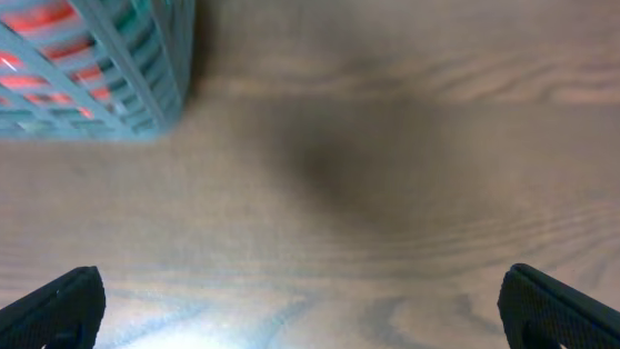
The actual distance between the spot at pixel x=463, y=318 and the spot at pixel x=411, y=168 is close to 0.13 m.
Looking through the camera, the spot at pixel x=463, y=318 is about 0.31 m away.
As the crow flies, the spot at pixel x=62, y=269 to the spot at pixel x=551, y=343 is 0.32 m.
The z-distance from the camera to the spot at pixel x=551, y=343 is 0.08 m.
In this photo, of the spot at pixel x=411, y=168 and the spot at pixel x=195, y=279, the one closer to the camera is the spot at pixel x=195, y=279.
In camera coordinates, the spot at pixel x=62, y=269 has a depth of 0.28 m.
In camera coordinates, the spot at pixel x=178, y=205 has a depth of 0.30 m.
